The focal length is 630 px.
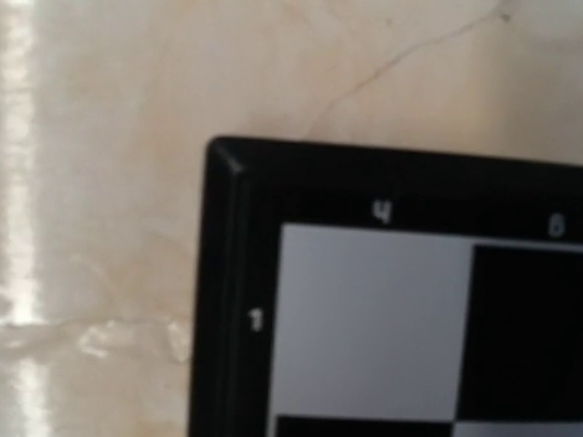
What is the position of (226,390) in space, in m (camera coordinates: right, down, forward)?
(-0.011, 0.029, 0.106)

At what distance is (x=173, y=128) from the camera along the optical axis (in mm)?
121

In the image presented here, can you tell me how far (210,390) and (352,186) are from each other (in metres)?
0.042

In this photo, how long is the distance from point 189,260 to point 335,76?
4.5cm

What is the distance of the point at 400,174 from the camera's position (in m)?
0.107

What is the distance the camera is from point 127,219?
0.121 metres

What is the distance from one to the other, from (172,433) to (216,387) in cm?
2.4

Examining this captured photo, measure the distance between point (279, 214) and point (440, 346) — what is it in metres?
0.036

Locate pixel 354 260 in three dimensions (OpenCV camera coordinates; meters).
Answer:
(0.011, 0.007, 0.106)

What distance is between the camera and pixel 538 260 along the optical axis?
108mm

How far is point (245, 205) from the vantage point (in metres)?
0.106

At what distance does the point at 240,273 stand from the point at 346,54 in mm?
49

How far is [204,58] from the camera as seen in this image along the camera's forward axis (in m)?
0.121

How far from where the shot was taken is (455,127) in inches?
4.85

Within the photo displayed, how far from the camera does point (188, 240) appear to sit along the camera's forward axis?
12.1cm

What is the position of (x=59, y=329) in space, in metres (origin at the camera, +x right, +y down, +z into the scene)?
(-0.046, 0.022, 0.120)

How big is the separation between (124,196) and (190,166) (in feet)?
0.046

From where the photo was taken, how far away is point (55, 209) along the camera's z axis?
12.0 centimetres
